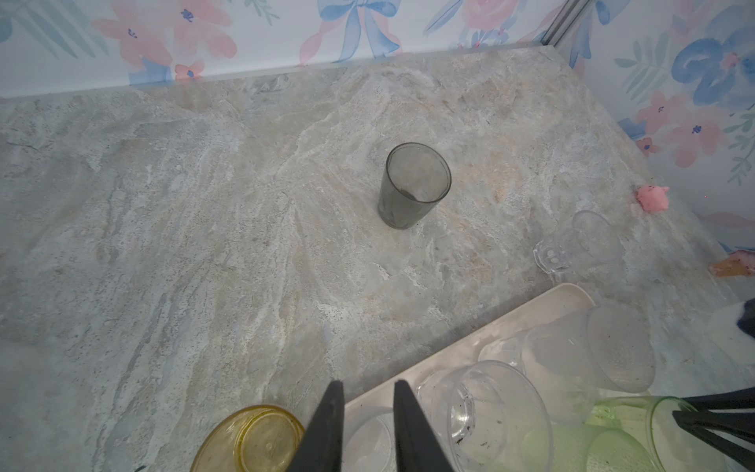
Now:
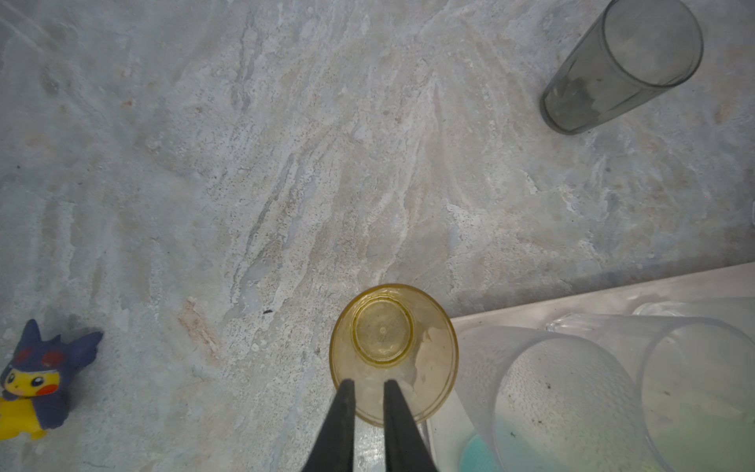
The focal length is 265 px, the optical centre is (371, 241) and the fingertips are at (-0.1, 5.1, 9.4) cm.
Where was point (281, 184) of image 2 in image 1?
[153, 325]
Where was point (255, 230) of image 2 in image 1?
[124, 380]
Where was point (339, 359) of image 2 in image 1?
out of view
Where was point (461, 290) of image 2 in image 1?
[340, 379]
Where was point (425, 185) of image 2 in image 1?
[296, 293]
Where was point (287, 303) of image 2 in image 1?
[163, 451]
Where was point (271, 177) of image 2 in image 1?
[142, 320]
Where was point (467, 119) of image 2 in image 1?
[325, 232]
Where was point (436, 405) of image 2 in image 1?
out of view
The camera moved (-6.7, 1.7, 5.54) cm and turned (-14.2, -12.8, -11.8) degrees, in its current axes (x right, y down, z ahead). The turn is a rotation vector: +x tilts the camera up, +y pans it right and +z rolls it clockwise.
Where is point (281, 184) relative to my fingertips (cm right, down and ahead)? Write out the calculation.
In image 1: (153, 325)
Lens distortion: small
Corrected for the turn = (153, 325) rotated by (14.2, 12.8, 11.8) degrees = (238, 217)
Shift in x = 238 - 281 = -43 px
Pixels from centre = 238 - 371 = -133 px
Depth = (focal length * move right - pixels from centre * move ahead) / shift = (265 * (-6.7) - (-133) * 5.54) / (-43) = (-1775.5 - (-736.82)) / (-43) = -1038.68 / (-43) = 24.2 cm
Right of the camera ~ -8.3 cm
Down from the camera ~ -4.9 cm
Offset = (right, down, depth) - fingertips = (-8.3, -4.9, 24.2) - (-0.1, 5.1, 9.4) = (-8.2, -10.0, 14.8) cm
Is that point where the fingertips would close? no
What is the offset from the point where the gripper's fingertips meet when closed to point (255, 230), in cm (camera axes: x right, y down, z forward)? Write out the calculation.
In image 1: (124, 380)
Lens distortion: small
Corrected for the turn = (124, 380) rotated by (14.2, 12.8, 11.8) degrees = (216, 255)
Shift in x = 216 - 255 = -39 px
Pixels from centre = 216 - 371 = -155 px
Depth = (focal length * move right - pixels from centre * move ahead) / shift = (265 * (-6.7) - (-155) * 5.54) / (-39) = (-1775.5 - (-858.7)) / (-39) = -916.8 / (-39) = 23.5 cm
Right of the camera = (x - centre x) * depth / focal length = (255 - 371) * 23.5 / 265 = -10.3 cm
Down from the camera = (y - centre y) * depth / focal length = (230 - 241) * 23.5 / 265 = -1.0 cm
Offset = (right, down, depth) - fingertips = (-10.3, -1.0, 23.5) - (-0.1, 5.1, 9.4) = (-10.2, -6.1, 14.1) cm
Is that point where the fingertips would close? no
